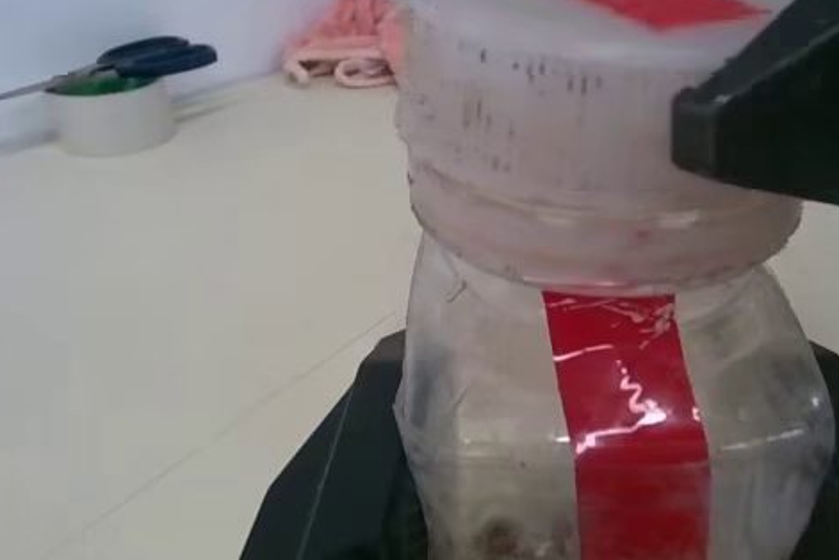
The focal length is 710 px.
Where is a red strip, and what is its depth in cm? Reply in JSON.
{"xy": [636, 430], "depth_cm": 5.7}
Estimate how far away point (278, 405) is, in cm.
29.0
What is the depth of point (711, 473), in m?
0.058
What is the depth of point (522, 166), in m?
0.056
